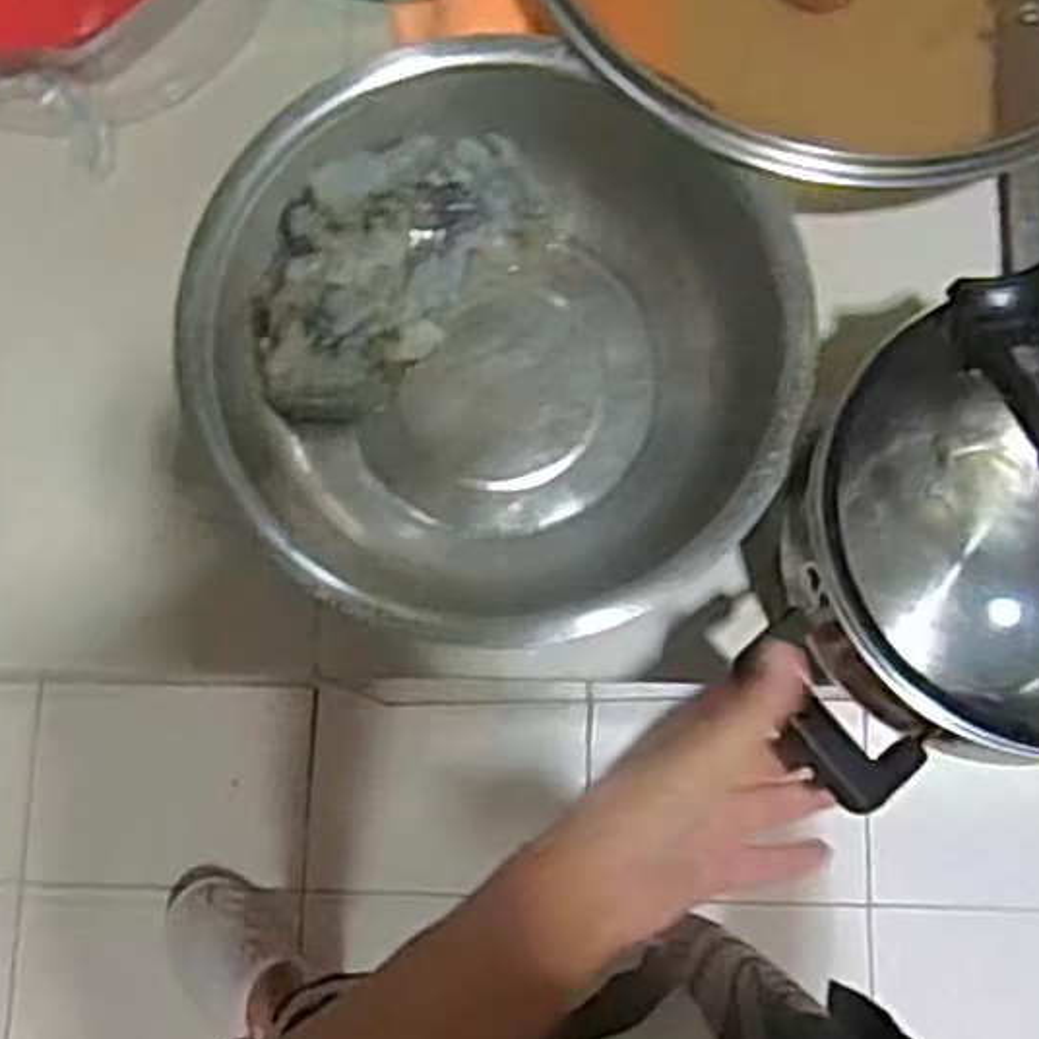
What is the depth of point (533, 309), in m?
0.545
